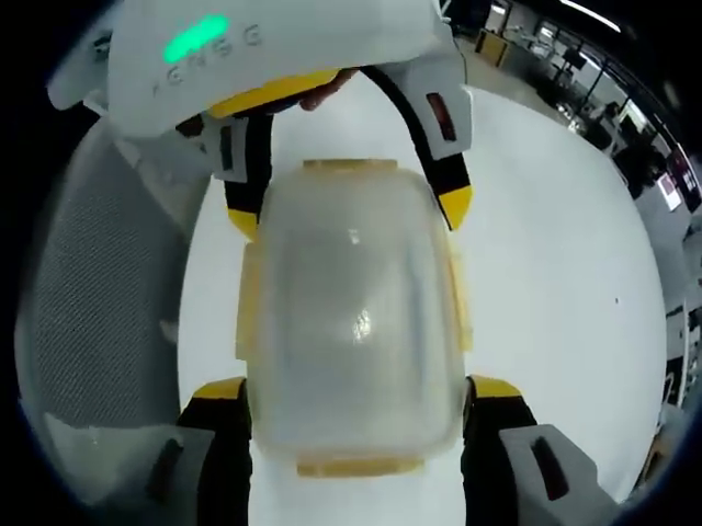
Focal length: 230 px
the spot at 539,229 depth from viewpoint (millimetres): 219
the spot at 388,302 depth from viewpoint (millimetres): 126
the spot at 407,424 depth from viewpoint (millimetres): 102
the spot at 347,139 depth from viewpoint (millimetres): 251
